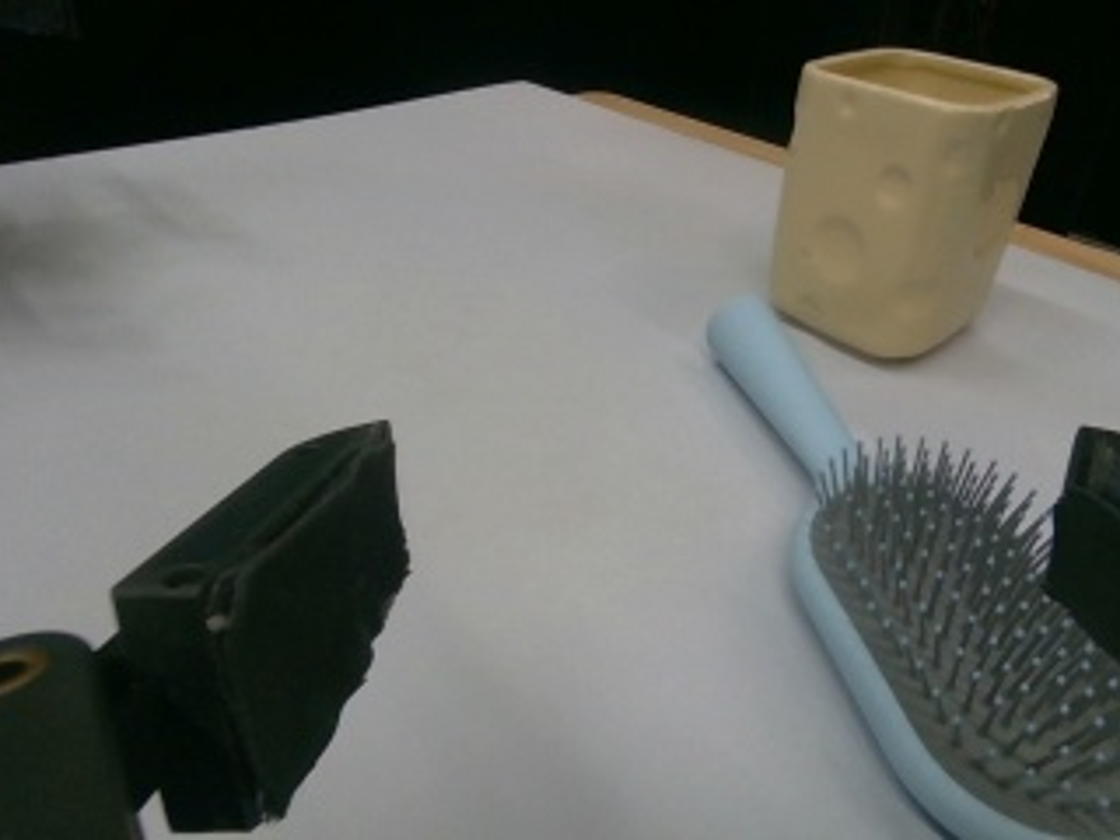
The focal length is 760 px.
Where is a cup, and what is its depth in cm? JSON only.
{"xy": [911, 197], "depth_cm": 28.4}
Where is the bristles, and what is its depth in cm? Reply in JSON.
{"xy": [971, 638], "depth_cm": 18.6}
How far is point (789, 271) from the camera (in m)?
0.340
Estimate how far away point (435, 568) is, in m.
0.228
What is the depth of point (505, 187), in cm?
47.7
